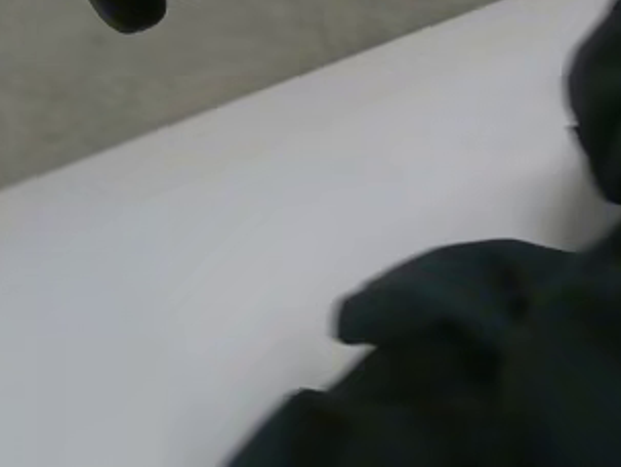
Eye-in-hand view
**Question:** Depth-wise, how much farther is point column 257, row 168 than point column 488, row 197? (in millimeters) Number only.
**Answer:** 162

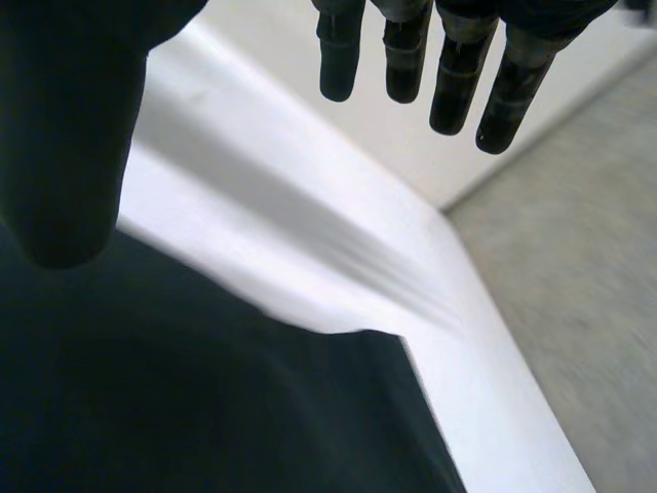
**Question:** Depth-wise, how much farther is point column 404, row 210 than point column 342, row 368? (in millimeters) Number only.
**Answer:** 401

